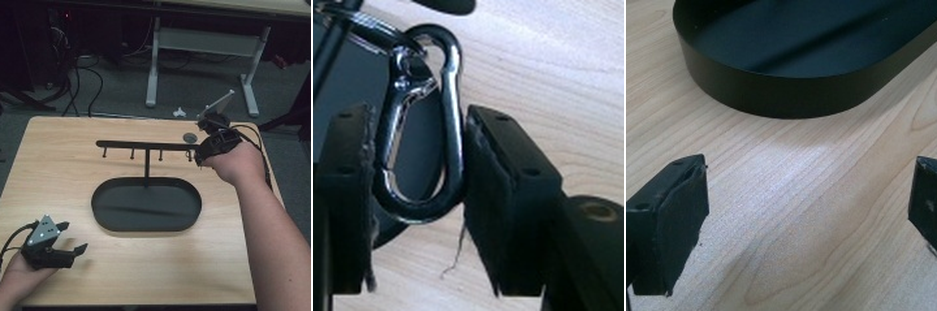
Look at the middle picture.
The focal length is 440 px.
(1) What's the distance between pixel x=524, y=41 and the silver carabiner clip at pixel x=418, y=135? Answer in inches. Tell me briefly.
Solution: Pixel x=524, y=41 and the silver carabiner clip at pixel x=418, y=135 are 3.7 inches apart.
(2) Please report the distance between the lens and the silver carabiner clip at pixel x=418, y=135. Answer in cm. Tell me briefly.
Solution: In camera coordinates, the silver carabiner clip at pixel x=418, y=135 has a depth of 28.3 centimeters.
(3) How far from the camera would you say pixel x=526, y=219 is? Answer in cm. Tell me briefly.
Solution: The range from the camera to pixel x=526, y=219 is 8.2 centimeters.
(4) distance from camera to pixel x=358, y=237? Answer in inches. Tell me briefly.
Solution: Pixel x=358, y=237 sits 3.1 inches from the camera.
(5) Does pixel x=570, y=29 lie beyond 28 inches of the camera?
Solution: No.
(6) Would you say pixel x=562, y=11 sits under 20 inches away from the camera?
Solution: Yes.
